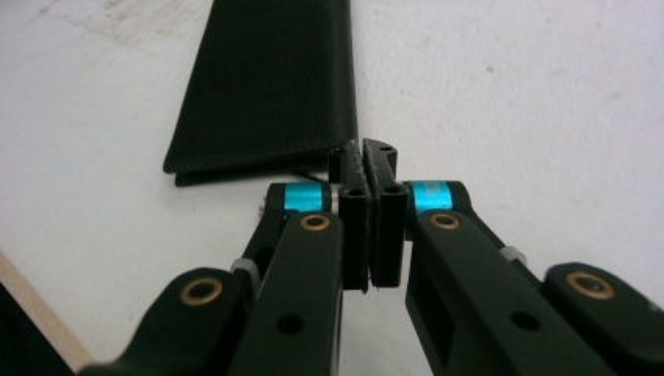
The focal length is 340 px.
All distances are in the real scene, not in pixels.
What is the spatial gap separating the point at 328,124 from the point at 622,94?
138 mm

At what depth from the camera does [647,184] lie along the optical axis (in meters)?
0.134

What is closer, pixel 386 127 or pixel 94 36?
pixel 386 127

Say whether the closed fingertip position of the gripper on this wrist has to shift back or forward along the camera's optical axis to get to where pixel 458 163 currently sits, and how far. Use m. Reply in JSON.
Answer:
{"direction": "forward", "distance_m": 0.041}

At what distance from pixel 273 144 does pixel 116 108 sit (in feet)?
0.433

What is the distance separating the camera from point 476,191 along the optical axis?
145mm

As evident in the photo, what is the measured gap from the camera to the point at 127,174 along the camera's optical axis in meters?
0.184

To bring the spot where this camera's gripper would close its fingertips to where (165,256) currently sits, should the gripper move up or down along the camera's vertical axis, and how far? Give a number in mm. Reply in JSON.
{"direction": "down", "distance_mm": 25}

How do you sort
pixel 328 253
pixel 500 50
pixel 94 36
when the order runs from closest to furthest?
1. pixel 328 253
2. pixel 500 50
3. pixel 94 36

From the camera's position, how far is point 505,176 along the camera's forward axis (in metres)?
0.146

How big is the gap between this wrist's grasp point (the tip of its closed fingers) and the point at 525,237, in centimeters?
7.0

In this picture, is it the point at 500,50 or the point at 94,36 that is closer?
the point at 500,50

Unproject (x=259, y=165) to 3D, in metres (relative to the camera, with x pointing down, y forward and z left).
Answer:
(-0.011, 0.172, 0.036)

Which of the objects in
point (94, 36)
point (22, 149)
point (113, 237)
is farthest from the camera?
point (94, 36)

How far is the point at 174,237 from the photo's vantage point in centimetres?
15.9

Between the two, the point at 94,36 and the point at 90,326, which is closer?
the point at 90,326

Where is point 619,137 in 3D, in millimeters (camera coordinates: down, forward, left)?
(-22, 147, -125)

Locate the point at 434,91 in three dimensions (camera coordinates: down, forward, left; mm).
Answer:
(-50, 178, -54)

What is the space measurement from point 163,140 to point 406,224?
0.523ft

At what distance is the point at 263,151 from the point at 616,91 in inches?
6.57

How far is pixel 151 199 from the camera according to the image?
0.173 metres

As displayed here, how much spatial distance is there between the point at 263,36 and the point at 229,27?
0.096 ft

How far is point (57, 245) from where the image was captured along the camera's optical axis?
0.553ft

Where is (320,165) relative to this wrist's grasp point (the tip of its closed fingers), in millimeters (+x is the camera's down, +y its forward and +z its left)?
(-17, 48, 14)

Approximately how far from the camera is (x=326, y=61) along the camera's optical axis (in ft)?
0.569

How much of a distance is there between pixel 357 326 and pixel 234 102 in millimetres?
120

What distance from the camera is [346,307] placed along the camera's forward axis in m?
0.129
